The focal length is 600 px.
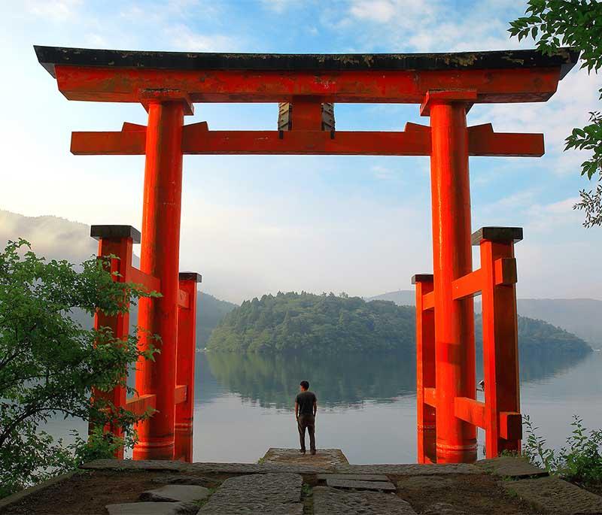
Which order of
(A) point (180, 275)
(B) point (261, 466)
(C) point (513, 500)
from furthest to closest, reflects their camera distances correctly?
(A) point (180, 275)
(B) point (261, 466)
(C) point (513, 500)

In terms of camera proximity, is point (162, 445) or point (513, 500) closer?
point (513, 500)

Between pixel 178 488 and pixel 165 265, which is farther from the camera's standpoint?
pixel 165 265

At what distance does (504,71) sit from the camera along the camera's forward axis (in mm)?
8023

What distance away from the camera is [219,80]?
8.06 meters

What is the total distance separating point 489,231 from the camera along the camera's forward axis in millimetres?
5926

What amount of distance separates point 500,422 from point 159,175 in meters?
5.02

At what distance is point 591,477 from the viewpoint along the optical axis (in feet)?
14.8

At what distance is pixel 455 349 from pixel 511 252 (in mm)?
1932

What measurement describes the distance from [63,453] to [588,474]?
4.17 metres

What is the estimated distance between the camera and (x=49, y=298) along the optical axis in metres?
5.21

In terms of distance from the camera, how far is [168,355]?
7.49m

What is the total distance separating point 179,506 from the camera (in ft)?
11.7

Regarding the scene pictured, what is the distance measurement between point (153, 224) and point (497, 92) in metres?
4.86

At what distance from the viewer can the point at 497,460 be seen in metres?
5.08

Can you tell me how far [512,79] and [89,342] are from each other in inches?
246

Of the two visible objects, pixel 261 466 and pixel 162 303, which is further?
pixel 162 303

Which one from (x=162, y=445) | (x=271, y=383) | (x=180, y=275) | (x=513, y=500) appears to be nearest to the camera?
(x=513, y=500)

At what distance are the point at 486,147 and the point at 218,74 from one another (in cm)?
375

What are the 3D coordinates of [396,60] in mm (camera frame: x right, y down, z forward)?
(1263, -2616, 7996)

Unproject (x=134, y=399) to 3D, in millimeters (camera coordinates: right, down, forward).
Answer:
(-1873, 1599, 6773)

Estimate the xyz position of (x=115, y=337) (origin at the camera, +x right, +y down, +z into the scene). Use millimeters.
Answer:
(-1848, 795, 6004)

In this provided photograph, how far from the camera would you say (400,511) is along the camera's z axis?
353 cm
